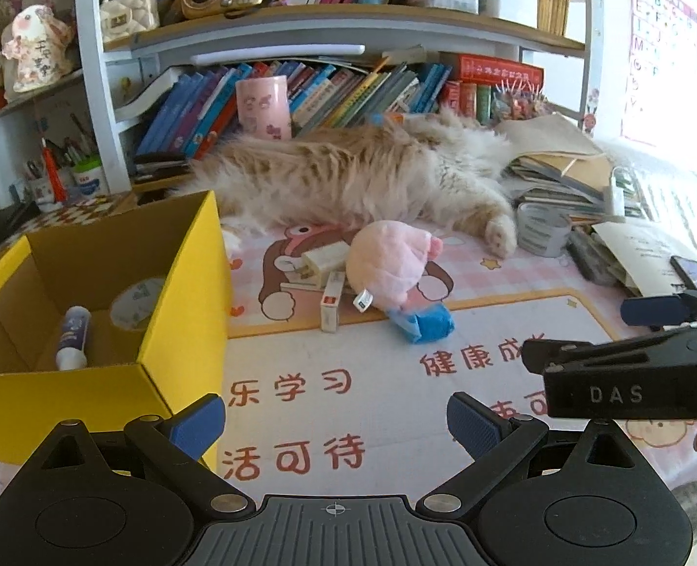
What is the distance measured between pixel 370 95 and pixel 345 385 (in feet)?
1.854

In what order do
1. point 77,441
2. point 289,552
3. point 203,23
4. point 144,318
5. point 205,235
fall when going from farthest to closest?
1. point 203,23
2. point 144,318
3. point 205,235
4. point 77,441
5. point 289,552

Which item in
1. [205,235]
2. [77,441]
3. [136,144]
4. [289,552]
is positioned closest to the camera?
[289,552]

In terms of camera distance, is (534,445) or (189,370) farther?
(189,370)

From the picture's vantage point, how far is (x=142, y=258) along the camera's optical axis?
0.324m

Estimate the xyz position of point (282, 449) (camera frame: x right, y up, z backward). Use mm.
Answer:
(-45, -115, -230)

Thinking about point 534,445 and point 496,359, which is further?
point 496,359

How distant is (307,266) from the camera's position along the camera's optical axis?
38.5 centimetres

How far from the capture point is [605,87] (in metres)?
0.817

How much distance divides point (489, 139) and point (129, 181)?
63.5 cm

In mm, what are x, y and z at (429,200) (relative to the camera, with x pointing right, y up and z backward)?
(112, 114, -484)

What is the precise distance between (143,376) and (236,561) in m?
0.126

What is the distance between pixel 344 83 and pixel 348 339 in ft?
1.727

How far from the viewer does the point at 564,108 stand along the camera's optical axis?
2.081 ft

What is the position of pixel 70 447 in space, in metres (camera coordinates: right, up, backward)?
(-0.073, -0.042, -0.068)

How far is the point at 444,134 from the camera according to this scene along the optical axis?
0.522 m

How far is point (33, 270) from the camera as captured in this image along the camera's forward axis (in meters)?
0.292

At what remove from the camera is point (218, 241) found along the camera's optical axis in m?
0.322

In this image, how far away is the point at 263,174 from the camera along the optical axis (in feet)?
1.485

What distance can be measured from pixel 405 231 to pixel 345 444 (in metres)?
0.184

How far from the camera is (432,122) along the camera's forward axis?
1.798 ft

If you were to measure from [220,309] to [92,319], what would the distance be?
0.589 ft
